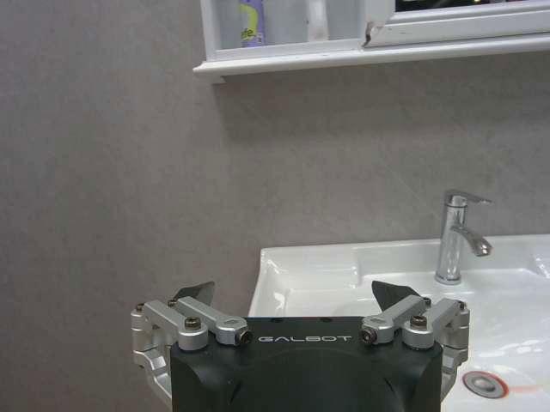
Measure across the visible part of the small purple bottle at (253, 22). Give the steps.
True span ≈ 3.8 cm
Endpoints: (242, 23), (264, 22)
Apparent span = √((264 - 242)² + (23 - 22)²) = 22 px
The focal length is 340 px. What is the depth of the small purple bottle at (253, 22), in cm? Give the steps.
Depth = focal length × true span / apparent span = 340 × 3.8 / 22 = 58.7 cm
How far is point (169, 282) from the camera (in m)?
0.800
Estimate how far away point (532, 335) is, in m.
0.625
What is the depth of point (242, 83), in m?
0.683
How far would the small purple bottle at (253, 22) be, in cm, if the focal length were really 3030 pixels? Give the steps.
Depth = focal length × true span / apparent span = 3030 × 3.8 / 22 = 523.4 cm
